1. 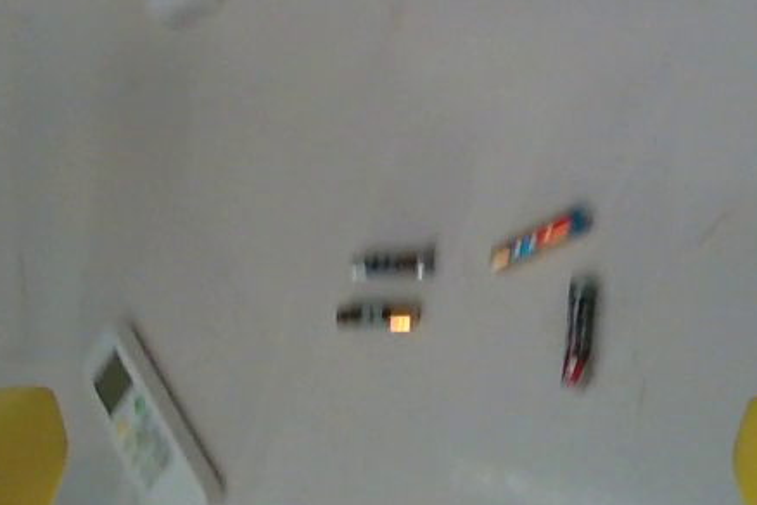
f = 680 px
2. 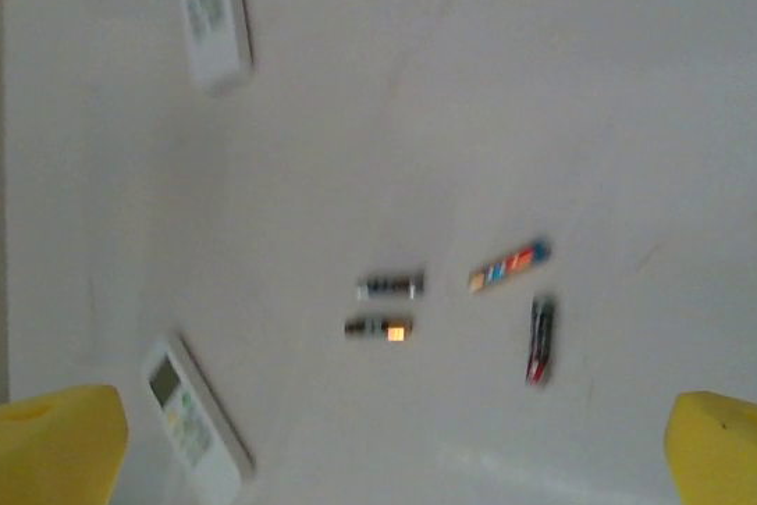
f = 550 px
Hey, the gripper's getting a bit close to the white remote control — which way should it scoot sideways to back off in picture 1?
right
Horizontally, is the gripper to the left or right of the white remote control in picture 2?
right
